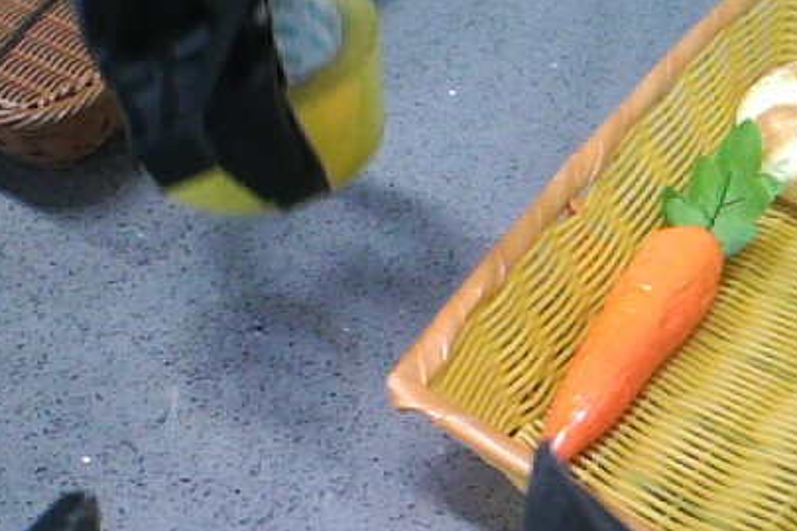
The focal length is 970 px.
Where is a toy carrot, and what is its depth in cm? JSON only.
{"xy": [662, 297], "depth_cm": 40.8}
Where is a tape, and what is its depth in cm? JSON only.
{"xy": [325, 16], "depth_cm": 38.2}
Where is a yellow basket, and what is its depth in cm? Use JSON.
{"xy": [774, 449], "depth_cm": 39.3}
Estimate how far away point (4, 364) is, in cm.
43.1
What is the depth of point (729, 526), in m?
0.37
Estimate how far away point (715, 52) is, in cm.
49.6
